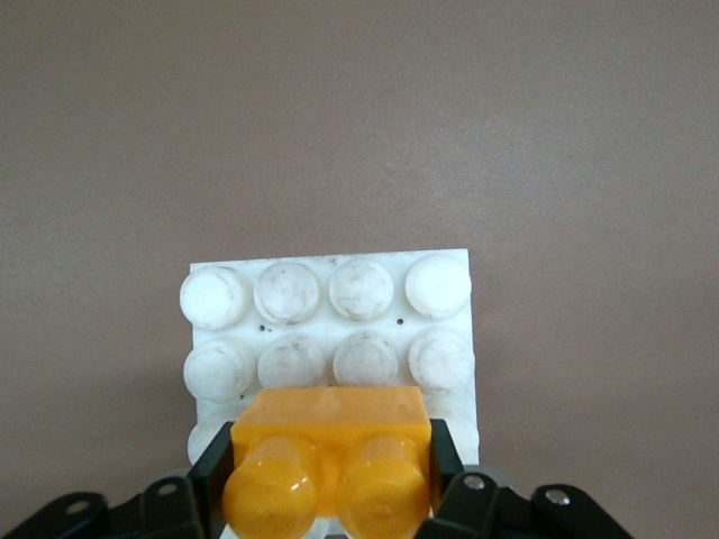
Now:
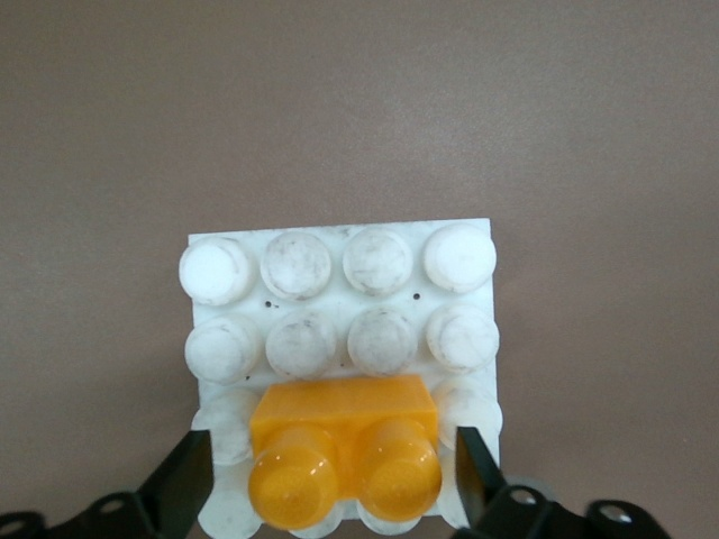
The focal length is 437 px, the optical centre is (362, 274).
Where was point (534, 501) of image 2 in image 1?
on the gripper
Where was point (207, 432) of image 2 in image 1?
on the gripper
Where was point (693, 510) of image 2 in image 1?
out of view
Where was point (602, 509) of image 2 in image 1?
on the gripper
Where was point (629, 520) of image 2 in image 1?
on the gripper
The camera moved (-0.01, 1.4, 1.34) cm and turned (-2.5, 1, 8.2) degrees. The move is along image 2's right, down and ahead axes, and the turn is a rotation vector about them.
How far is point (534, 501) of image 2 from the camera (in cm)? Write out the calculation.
In image 1: it moves with the camera, so can't triangulate
Depth by eye ≈ 10.3 cm
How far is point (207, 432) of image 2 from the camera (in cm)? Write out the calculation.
In image 1: it moves with the camera, so can't triangulate
Depth by eye ≈ 14.9 cm
